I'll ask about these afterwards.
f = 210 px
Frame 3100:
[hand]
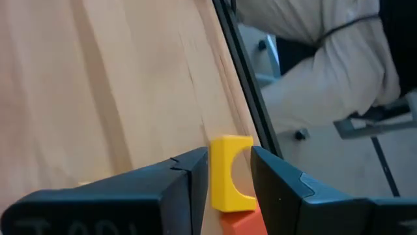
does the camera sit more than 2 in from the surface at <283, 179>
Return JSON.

{"answer": true}

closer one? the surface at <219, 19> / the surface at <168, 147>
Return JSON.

{"answer": "surface at <168, 147>"}

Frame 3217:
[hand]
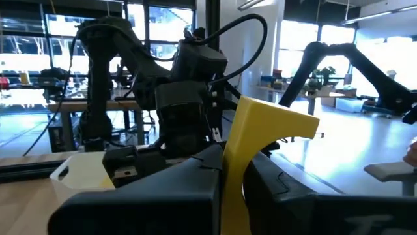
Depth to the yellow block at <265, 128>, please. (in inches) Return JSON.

{"answer_in": 3.2}

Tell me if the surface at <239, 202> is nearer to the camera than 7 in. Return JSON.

{"answer": true}

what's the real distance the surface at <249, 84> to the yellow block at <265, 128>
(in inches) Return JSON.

{"answer_in": 172.0}

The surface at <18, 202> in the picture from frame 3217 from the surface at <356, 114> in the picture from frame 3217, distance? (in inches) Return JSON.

{"answer_in": 246.4}

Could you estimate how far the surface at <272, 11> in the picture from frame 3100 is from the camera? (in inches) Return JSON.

{"answer_in": 24.8}

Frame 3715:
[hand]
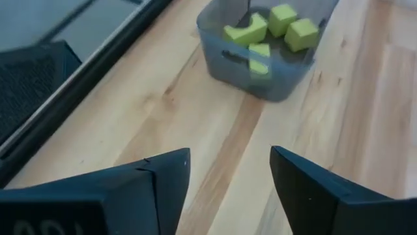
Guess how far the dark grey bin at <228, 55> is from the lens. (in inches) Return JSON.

{"answer_in": 9.4}

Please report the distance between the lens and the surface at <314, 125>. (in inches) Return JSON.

{"answer_in": 10.3}

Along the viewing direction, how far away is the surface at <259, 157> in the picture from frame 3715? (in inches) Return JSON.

{"answer_in": 9.7}

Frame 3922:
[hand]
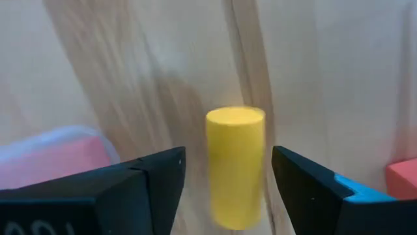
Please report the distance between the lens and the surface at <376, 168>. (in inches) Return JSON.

{"answer_in": 4.8}

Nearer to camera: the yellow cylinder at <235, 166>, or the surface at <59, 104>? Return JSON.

{"answer": "yellow cylinder at <235, 166>"}

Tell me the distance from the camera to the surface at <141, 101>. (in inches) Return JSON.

{"answer_in": 4.6}

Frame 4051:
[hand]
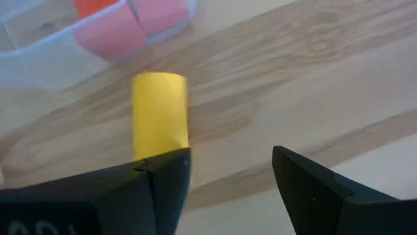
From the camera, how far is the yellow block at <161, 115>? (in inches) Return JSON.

{"answer_in": 4.4}

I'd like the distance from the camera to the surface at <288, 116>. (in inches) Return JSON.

{"answer_in": 5.2}

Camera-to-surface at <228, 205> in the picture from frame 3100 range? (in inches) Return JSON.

{"answer_in": 6.7}

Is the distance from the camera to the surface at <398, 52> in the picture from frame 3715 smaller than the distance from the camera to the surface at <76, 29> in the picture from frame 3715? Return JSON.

{"answer": true}

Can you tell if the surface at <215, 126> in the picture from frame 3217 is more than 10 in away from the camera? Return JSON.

{"answer": true}

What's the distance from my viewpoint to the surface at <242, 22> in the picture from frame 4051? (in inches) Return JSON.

{"answer_in": 5.3}

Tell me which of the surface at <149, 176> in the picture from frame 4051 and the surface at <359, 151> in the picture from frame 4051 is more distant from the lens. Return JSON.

{"answer": "surface at <359, 151> in the picture from frame 4051"}

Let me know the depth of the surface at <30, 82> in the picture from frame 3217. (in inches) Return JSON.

{"answer_in": 122.8}

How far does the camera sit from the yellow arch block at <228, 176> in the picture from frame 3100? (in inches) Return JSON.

{"answer_in": 6.9}

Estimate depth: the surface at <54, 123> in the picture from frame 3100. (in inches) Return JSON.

{"answer_in": 6.3}

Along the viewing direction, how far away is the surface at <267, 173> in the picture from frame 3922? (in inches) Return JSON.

{"answer_in": 5.0}

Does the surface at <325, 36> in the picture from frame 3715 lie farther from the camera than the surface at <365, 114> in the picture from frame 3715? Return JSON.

{"answer": true}

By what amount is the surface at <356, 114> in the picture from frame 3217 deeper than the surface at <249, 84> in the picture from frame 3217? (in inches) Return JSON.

{"answer_in": 35.2}

